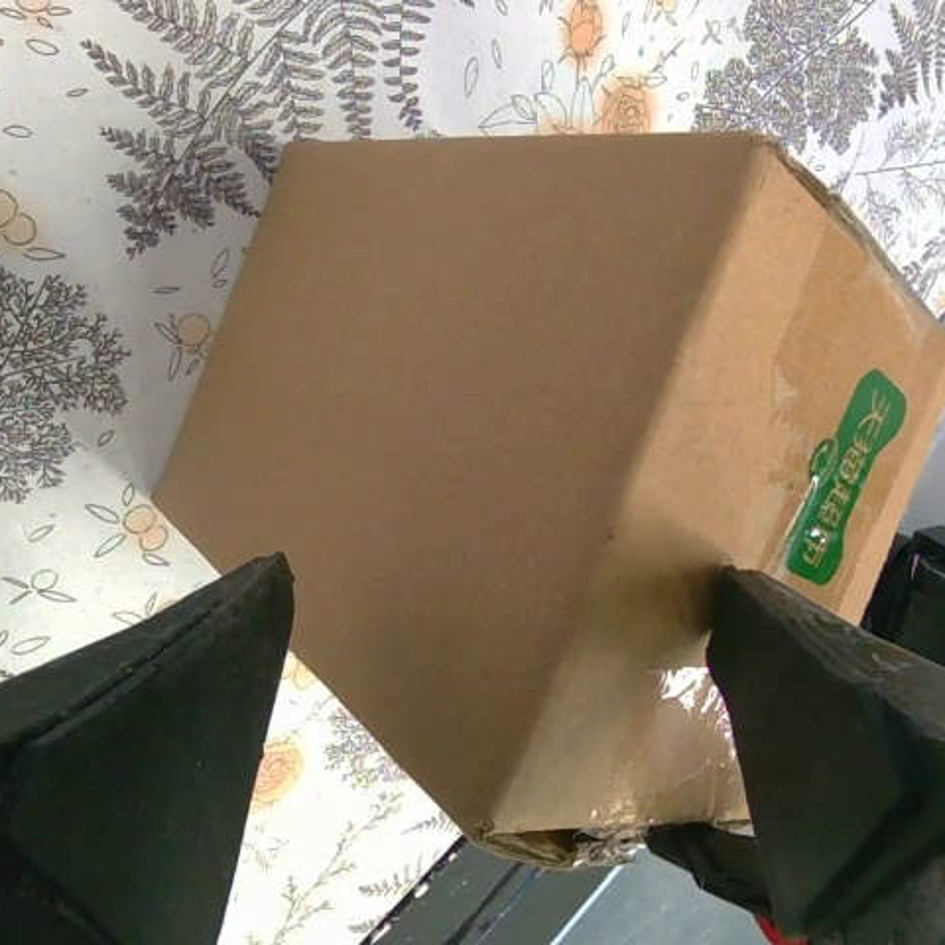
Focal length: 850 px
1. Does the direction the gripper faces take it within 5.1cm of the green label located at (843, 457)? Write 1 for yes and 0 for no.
0
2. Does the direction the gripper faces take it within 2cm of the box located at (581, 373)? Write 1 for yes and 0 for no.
0
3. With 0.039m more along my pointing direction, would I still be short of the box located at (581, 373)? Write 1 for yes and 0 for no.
0
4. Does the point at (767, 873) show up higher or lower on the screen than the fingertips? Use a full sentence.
The point at (767, 873) is lower in the shot.
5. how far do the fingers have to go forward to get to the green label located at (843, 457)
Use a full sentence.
The forward offset of the green label located at (843, 457) from the gripper's fingertips along the tool axis is 2.6cm.
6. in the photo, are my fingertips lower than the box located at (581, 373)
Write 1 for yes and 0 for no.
1.
